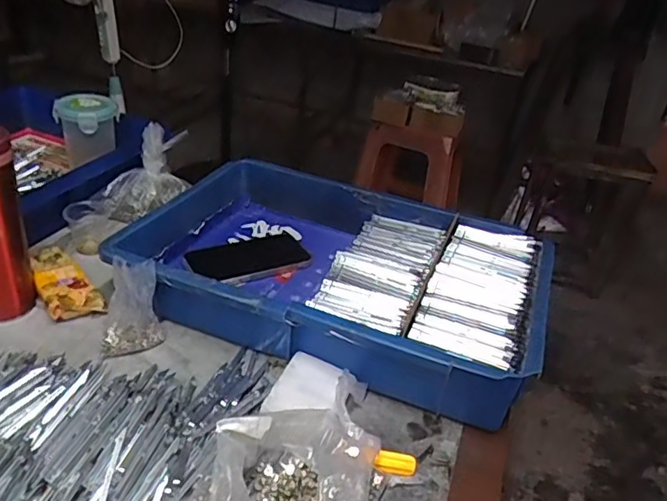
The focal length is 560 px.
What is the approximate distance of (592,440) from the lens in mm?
1276

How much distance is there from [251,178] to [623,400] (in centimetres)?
111.4

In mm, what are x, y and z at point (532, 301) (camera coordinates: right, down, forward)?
(195, 49, 548)

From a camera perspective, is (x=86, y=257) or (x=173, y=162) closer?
(x=86, y=257)

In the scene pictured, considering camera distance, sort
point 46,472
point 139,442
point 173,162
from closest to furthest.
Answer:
point 46,472 < point 139,442 < point 173,162

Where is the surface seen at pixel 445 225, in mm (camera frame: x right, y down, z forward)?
(137, -30, 686)

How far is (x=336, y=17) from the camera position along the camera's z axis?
1750 mm

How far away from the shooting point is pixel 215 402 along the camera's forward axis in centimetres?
47.3

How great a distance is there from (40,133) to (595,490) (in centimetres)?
124.4

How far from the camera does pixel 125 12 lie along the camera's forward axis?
2.004m

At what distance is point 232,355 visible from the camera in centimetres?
54.7

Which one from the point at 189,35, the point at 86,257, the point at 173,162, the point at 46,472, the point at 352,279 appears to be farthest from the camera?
the point at 173,162

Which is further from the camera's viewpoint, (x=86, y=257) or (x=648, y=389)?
(x=648, y=389)

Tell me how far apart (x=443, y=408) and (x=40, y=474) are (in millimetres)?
320

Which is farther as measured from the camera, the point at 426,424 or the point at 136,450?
the point at 426,424

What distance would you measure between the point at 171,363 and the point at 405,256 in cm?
27.6

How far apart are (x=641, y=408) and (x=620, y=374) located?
94 mm

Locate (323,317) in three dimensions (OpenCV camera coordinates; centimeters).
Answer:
(-0.9, 5.8, 49.0)

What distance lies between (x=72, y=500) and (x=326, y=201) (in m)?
0.462

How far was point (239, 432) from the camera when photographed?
15.21 inches

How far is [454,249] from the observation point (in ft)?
2.004

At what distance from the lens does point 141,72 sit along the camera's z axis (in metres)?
2.045

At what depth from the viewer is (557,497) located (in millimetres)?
1157
